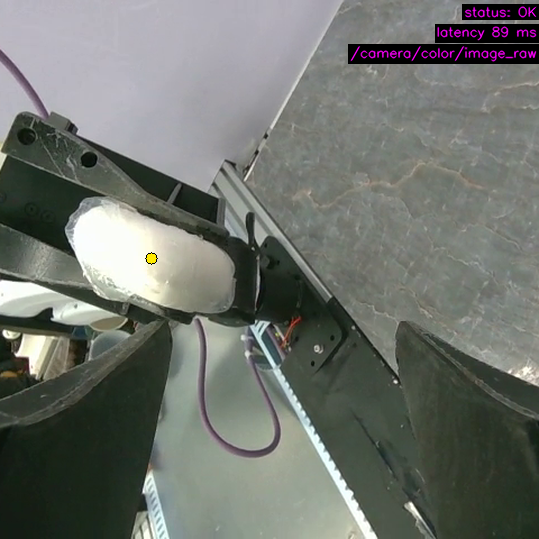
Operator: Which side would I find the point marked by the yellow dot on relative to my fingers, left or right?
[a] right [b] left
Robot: b
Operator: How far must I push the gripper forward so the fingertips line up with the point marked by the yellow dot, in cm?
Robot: 0.8 cm.
